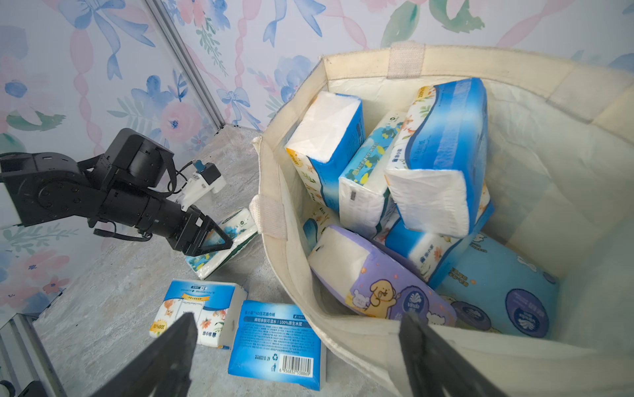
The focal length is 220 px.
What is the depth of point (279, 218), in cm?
21.7
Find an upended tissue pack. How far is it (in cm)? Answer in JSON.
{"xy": [500, 292], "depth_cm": 25.7}
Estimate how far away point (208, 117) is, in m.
0.831
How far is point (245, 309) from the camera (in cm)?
35.7
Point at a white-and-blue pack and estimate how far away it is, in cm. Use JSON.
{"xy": [278, 352], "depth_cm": 31.4}
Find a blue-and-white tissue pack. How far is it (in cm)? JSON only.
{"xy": [434, 171], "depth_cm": 18.8}
